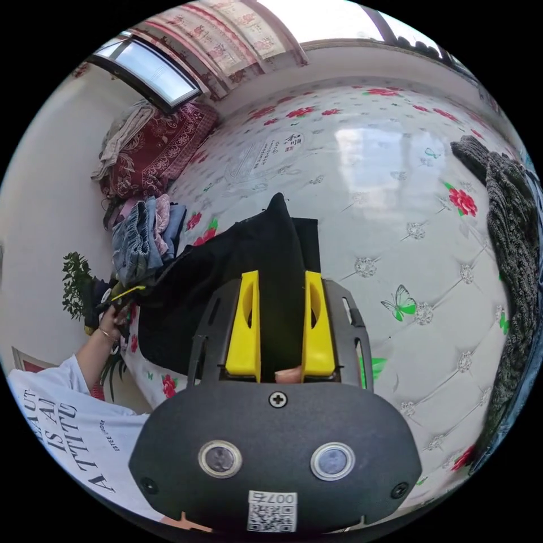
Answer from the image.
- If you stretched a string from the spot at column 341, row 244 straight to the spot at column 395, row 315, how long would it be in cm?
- 14.3 cm
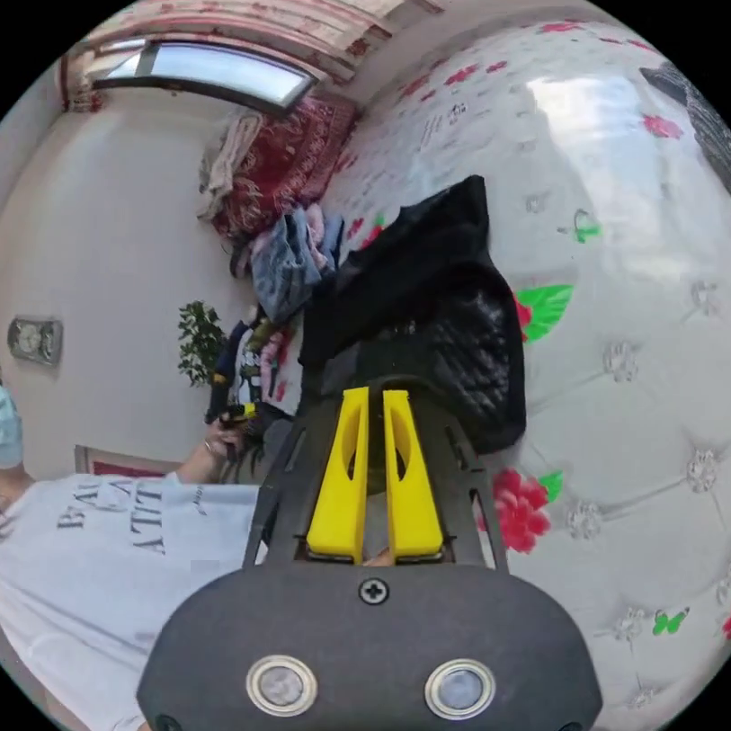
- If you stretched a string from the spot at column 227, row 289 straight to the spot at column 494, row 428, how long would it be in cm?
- 168.9 cm
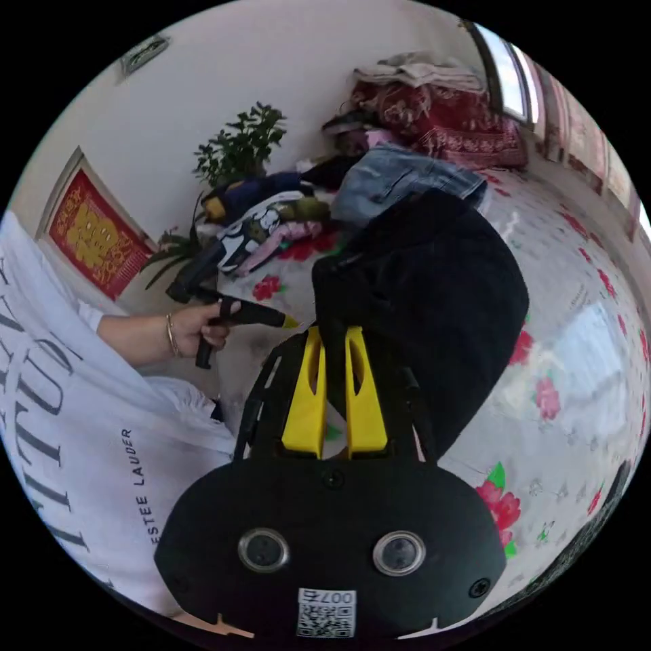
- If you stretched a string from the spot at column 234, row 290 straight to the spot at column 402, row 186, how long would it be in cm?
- 48.6 cm
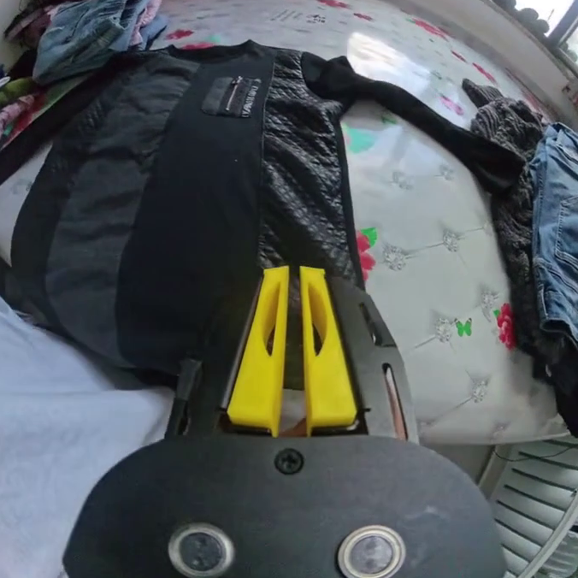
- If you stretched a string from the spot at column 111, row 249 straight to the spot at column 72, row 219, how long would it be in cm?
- 10.0 cm
